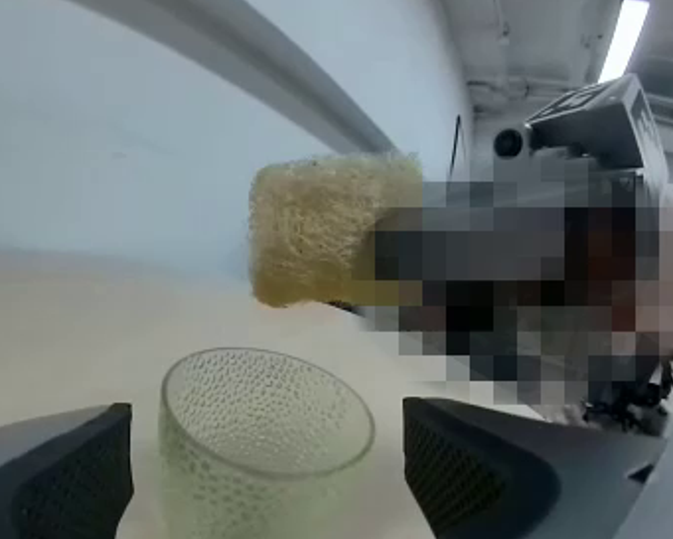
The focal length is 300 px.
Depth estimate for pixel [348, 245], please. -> About 12.3 cm from the camera.
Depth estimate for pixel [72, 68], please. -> About 36.9 cm from the camera.
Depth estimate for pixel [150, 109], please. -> About 54.4 cm from the camera.
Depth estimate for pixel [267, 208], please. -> About 12.3 cm from the camera.
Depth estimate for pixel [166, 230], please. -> About 67.1 cm from the camera.
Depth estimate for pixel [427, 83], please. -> About 172.1 cm from the camera.
